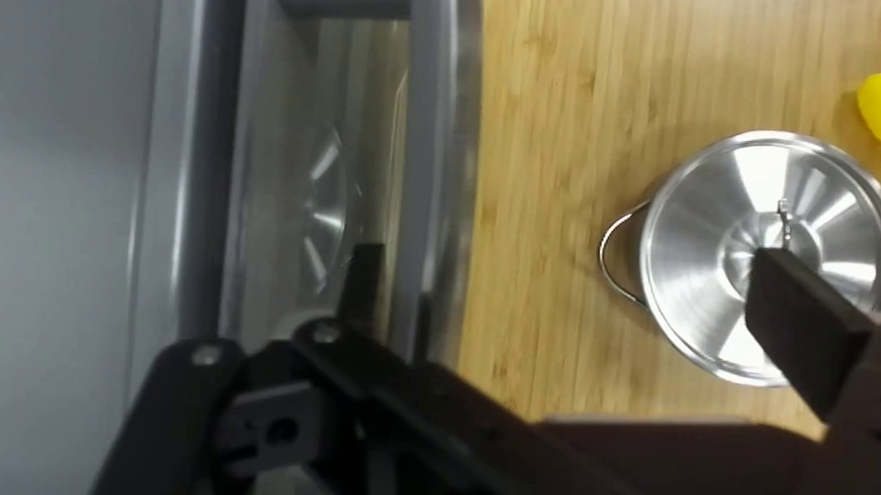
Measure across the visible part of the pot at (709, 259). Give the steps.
Real size ~ 12.2 cm
Opposite edges: (660, 326), (874, 177)
Apparent size = sqrt((874 - 660)**2 + (326 - 177)**2) = 261 px
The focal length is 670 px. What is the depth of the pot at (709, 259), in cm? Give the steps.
Distance = focal length * real size / apparent size = 670 * 12.2 / 261 = 31.3 cm
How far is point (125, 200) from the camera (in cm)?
15.4
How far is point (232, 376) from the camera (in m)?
0.102
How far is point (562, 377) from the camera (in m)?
0.387
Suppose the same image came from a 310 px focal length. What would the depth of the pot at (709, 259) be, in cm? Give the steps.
Distance = focal length * real size / apparent size = 310 * 12.2 / 261 = 14.5 cm
